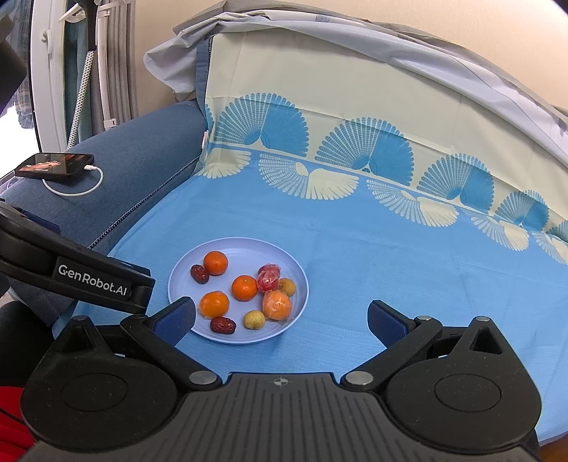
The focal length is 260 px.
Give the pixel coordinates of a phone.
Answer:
(55, 165)

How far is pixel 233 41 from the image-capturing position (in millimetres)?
600

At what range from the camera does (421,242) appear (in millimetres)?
522

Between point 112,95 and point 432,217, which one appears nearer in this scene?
point 432,217

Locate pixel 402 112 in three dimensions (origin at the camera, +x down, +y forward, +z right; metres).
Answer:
(-0.339, 0.607, 0.323)

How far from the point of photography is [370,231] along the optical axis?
21.28 inches

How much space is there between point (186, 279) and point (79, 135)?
785mm

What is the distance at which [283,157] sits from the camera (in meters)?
0.72

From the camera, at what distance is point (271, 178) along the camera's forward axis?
677 millimetres

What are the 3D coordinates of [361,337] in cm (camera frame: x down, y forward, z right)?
(13.7, 33.8, 11.0)

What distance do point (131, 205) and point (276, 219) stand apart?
29.5cm

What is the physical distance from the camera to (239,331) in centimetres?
32.7

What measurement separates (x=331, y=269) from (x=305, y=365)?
0.617ft

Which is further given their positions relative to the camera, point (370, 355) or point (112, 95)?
point (112, 95)

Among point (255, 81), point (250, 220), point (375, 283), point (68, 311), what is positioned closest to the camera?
point (68, 311)

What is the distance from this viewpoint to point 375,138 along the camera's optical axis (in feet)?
2.15

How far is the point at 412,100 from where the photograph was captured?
58.4cm

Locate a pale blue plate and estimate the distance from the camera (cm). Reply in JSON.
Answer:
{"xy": [248, 252], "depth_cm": 44.1}

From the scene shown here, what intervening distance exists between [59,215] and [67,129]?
30.71 inches
